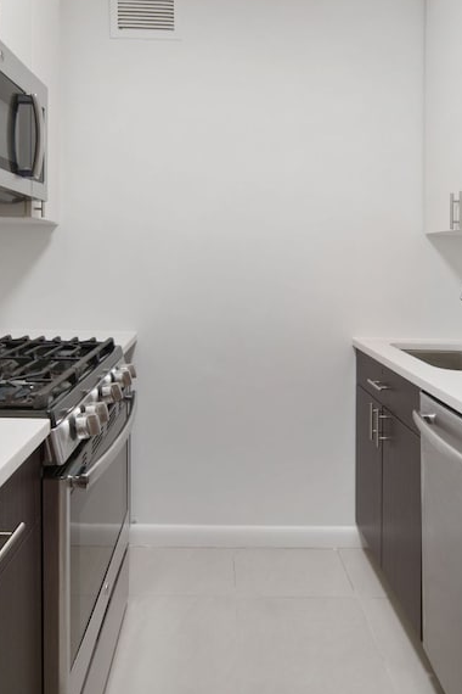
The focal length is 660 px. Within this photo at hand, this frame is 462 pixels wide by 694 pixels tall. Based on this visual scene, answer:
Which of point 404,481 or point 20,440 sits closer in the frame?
point 20,440

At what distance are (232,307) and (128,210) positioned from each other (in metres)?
0.61

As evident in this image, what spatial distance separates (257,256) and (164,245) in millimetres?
401

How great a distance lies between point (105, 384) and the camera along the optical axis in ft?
5.62

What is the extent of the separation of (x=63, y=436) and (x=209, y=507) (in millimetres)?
1703

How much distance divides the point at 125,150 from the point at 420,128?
4.21 ft

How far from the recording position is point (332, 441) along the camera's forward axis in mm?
2938

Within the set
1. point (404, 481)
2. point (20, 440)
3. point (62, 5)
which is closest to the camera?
point (20, 440)

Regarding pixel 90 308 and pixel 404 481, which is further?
pixel 90 308

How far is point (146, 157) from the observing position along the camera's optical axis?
276 cm

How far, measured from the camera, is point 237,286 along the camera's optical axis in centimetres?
284

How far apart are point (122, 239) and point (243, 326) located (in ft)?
2.11

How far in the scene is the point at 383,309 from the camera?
9.49ft

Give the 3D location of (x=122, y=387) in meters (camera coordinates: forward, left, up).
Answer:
(1.81, 0.30, -0.11)

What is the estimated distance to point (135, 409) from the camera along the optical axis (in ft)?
9.43

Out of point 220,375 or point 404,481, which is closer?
point 404,481

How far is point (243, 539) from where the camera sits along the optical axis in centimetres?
292

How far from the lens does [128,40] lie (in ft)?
8.82

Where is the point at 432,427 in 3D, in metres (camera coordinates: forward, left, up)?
(1.82, -0.55, -0.22)

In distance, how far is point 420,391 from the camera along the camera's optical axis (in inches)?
78.1

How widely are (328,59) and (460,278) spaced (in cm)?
111

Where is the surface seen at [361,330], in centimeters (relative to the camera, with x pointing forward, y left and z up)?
(290, -57, 8)

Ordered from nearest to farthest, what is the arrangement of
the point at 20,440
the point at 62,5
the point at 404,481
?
1. the point at 20,440
2. the point at 404,481
3. the point at 62,5
